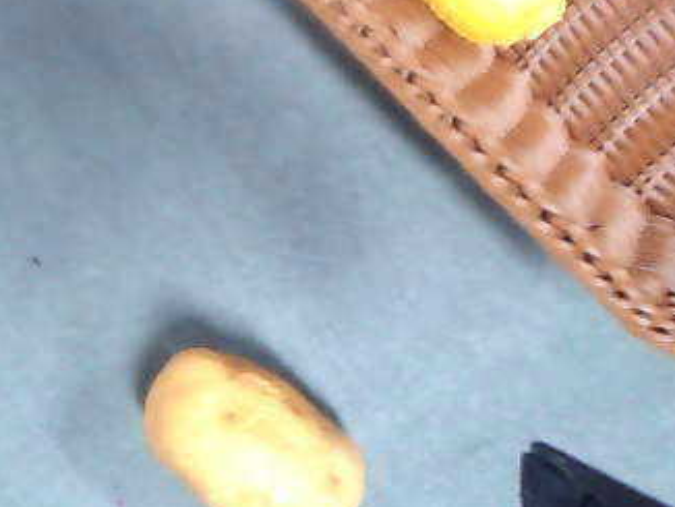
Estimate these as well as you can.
Operator: So is the brown woven wicker basket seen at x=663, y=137 left of the fingers, or right of them?
Robot: right
Operator: How far to go forward till I'm level with the brown woven wicker basket? (in mm) A rough figure will do.
Robot: 258
Operator: Compute the lateral displacement of the big tan-brown potato from the center of the fingertips. (in mm) A rough figure will do.
Robot: right 8
Operator: Along the gripper's forward direction, how far do the fingertips have left to the big tan-brown potato? (in mm) A rough figure will do.
Robot: 188
